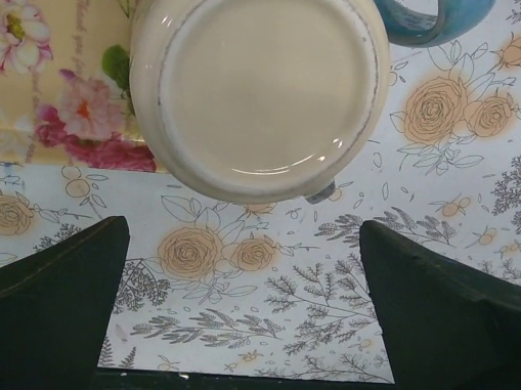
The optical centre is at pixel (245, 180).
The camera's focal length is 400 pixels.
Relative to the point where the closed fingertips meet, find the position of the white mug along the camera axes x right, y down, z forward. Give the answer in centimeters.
(0.6, -5.5, -3.1)
